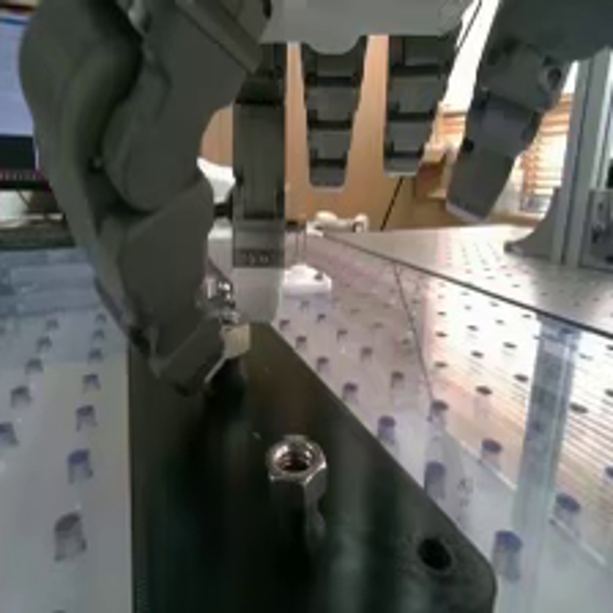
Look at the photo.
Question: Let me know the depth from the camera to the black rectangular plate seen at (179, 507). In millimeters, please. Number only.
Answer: 90

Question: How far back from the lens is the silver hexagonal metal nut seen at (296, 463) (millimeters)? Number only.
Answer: 86

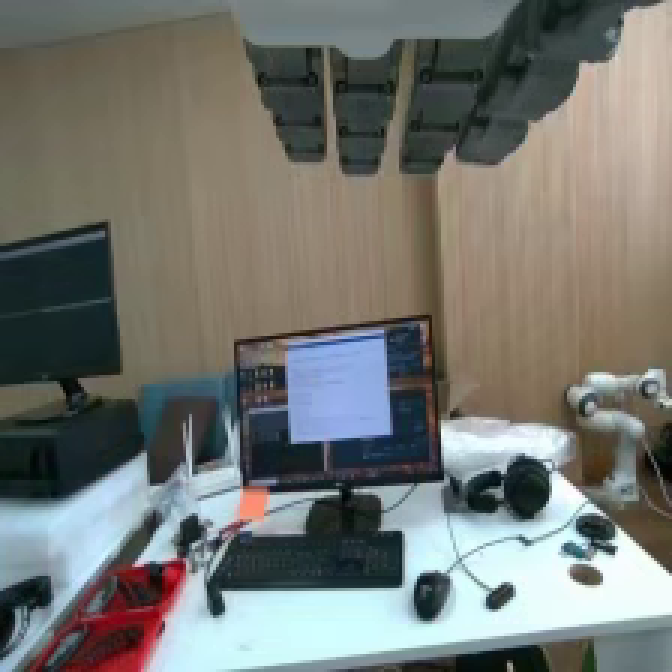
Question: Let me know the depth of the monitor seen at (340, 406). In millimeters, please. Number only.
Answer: 1088

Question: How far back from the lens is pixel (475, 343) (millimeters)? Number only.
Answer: 2592

